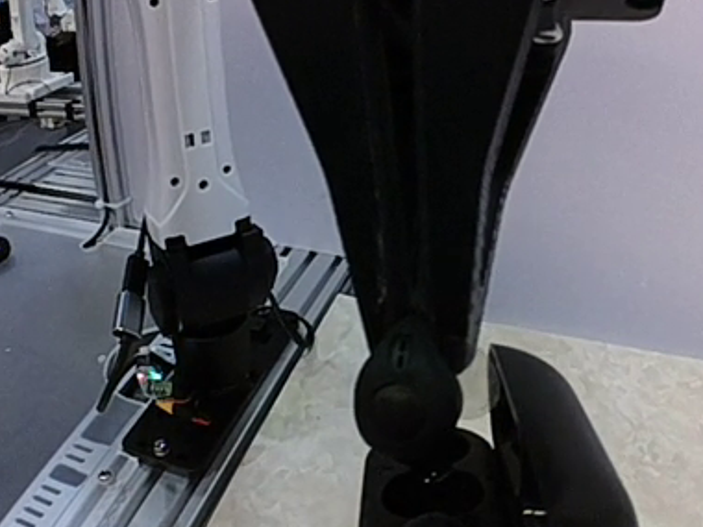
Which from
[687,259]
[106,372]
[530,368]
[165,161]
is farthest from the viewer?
[687,259]

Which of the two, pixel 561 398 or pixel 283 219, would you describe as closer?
pixel 561 398

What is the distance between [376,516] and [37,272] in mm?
657

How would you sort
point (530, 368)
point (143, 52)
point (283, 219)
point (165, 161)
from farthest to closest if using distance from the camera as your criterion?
point (283, 219) > point (165, 161) > point (143, 52) > point (530, 368)

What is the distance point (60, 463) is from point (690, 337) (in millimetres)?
590

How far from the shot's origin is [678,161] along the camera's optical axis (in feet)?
1.646

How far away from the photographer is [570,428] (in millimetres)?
84

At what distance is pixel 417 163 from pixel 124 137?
0.652 meters

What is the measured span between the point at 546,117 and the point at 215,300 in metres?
0.319

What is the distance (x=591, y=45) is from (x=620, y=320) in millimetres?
278

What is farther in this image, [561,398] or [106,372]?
[106,372]

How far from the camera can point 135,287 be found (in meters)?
0.414

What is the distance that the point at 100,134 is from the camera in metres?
0.672

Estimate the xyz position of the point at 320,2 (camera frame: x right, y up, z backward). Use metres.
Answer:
(-0.005, 0.036, -0.083)

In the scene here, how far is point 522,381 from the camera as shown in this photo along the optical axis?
3.87 inches

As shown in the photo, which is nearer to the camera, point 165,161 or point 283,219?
point 165,161

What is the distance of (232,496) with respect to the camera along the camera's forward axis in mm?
407

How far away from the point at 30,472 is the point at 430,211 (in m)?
0.438

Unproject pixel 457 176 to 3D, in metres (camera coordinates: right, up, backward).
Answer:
(0.015, 0.012, -0.087)

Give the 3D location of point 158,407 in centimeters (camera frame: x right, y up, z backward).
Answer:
(-15.0, -10.8, -46.3)

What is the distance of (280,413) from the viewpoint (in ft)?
1.567

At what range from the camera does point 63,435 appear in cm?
44.7

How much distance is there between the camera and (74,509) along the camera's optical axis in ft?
1.272
